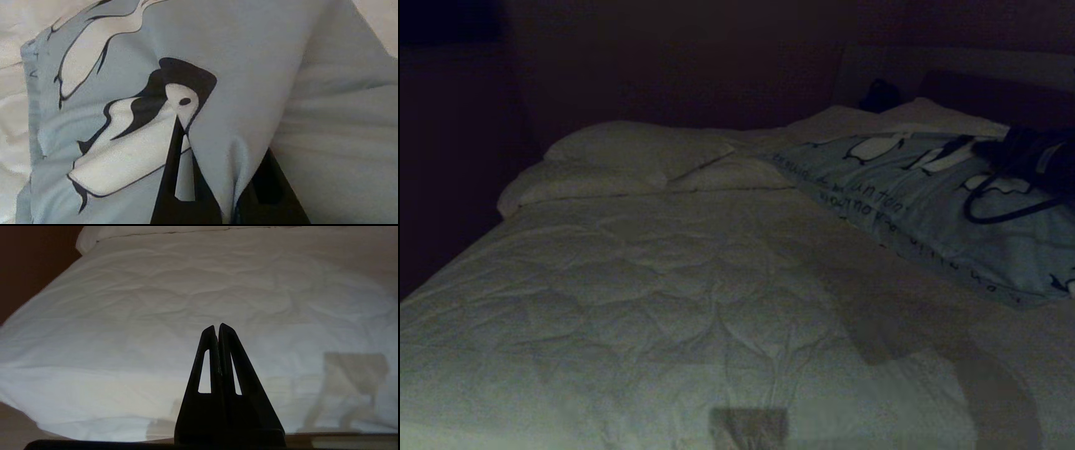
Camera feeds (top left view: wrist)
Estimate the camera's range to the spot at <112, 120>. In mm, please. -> Roughly 164 mm.
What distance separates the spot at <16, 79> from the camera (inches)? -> 40.2 in.
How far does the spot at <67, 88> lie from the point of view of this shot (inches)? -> Around 8.4 in.
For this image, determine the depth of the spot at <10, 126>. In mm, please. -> It's roughly 921 mm from the lens.
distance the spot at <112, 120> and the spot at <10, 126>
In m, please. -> 0.908 m or so.
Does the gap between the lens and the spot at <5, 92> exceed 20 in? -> Yes
